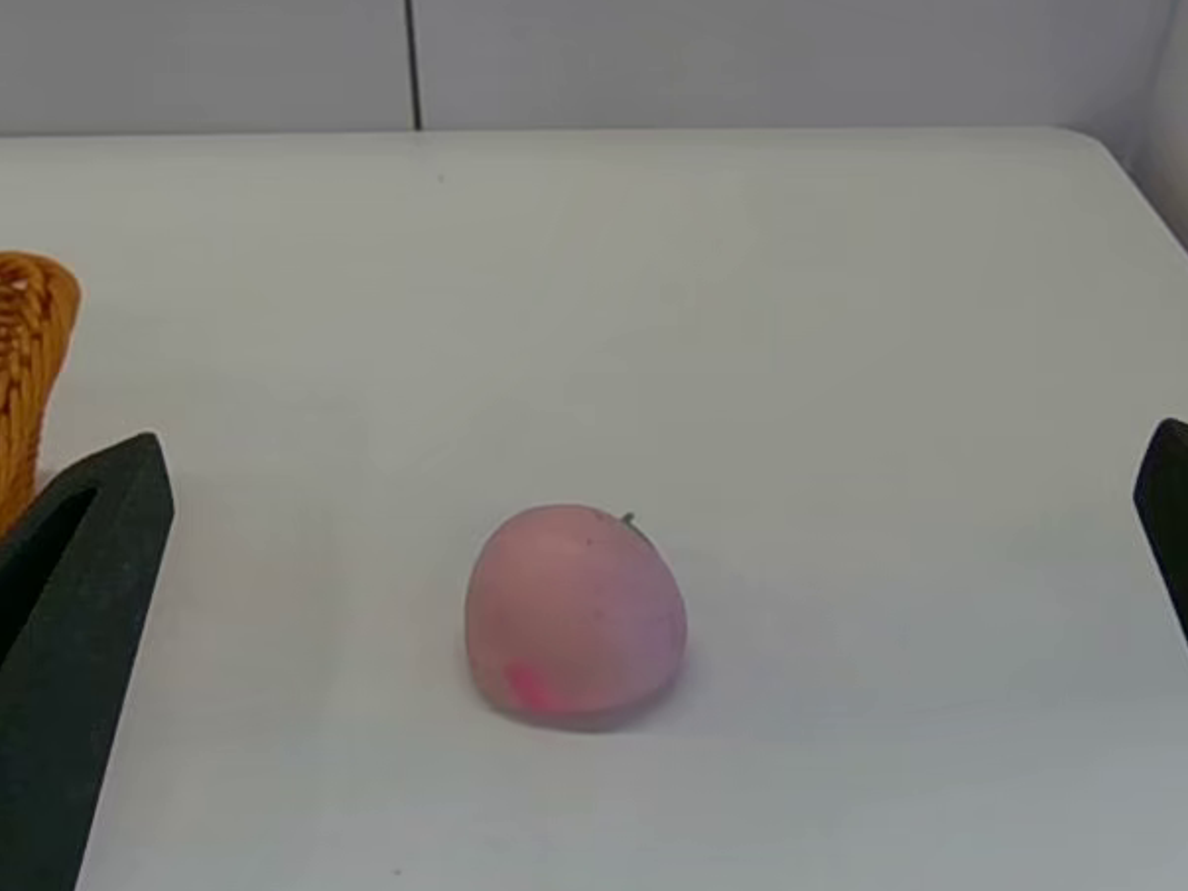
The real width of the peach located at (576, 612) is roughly 6.1 cm.
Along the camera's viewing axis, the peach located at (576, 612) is 33.7 cm out.
